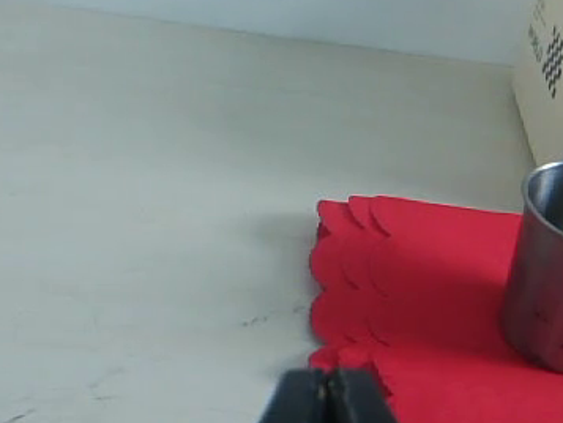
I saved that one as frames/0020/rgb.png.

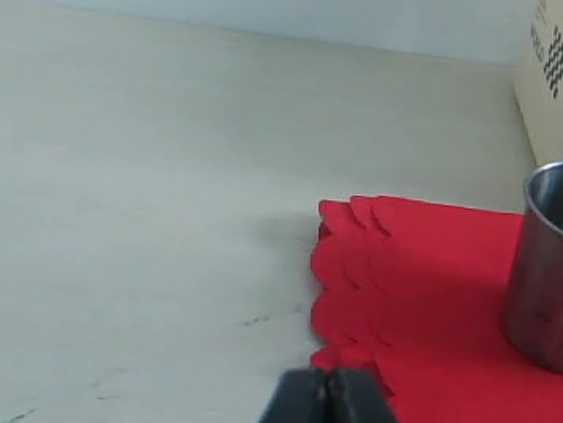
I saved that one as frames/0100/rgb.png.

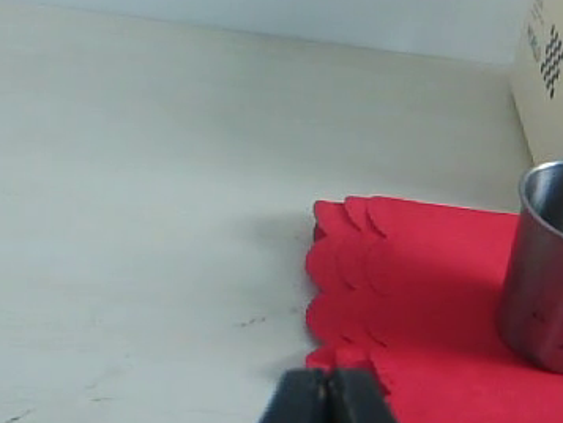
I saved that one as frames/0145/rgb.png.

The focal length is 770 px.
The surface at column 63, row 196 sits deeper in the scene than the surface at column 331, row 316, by 0.073 m.
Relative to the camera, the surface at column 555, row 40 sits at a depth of 0.483 m.
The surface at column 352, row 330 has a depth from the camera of 0.363 m.
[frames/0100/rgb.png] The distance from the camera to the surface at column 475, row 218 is 0.444 m.
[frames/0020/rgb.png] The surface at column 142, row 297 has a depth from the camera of 0.380 m.
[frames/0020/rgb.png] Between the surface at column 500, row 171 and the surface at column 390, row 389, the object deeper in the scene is the surface at column 500, row 171.
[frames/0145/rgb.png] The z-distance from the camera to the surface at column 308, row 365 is 0.347 m.
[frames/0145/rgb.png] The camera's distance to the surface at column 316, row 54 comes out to 0.641 m.
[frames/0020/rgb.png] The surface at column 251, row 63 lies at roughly 0.614 m from the camera.
